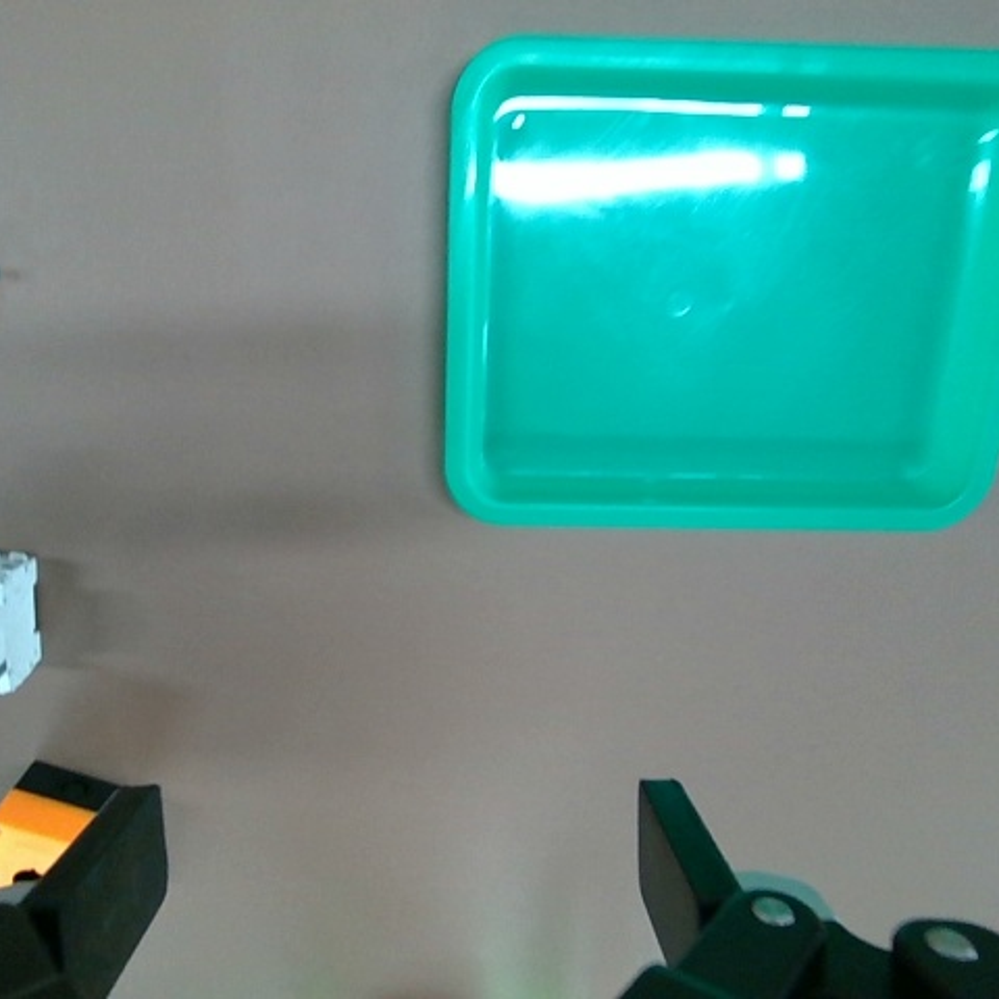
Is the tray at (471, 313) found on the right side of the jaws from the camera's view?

Yes.

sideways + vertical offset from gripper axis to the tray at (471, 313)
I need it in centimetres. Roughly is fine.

Right: 2 cm, up: 13 cm.

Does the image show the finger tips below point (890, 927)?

No.

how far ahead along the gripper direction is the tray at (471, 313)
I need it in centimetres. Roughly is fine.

Roughly 30 cm.

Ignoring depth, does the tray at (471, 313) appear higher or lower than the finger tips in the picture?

Higher.

